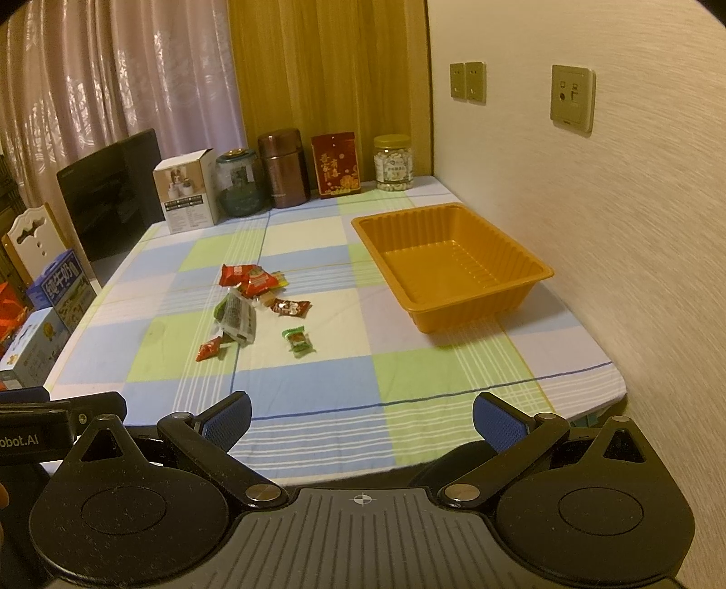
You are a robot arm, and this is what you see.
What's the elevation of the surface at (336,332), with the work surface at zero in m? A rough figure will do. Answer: Its height is 0.00 m.
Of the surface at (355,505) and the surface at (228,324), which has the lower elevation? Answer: The surface at (228,324) is lower.
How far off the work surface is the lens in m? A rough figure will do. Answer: The camera is at 0.29 m.
